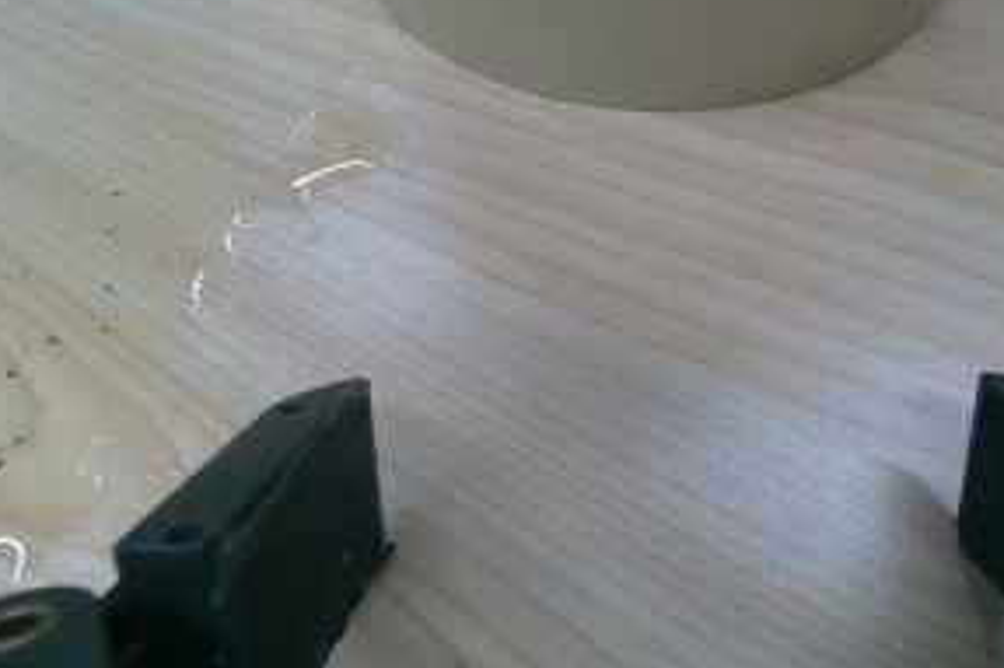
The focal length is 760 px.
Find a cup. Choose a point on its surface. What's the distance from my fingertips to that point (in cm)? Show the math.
Where the fingertips would meet: pixel (667, 407), depth ≈ 11.2 cm
Cup: pixel (655, 26), depth ≈ 12.5 cm
Forward = object depth − fingertip depth = 12.5 − 11.2 = 1.3 cm
Right of the fingertips ≈ -0.1 cm
Down from the fingertips ≈ -6.2 cm
Distance = √(forward² + right² + down²) = √(1.3² + (-0.1)² + (-6.2)²) = 6.3 cm
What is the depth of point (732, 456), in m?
0.108
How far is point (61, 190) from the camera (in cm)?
13.1
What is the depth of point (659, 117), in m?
0.141
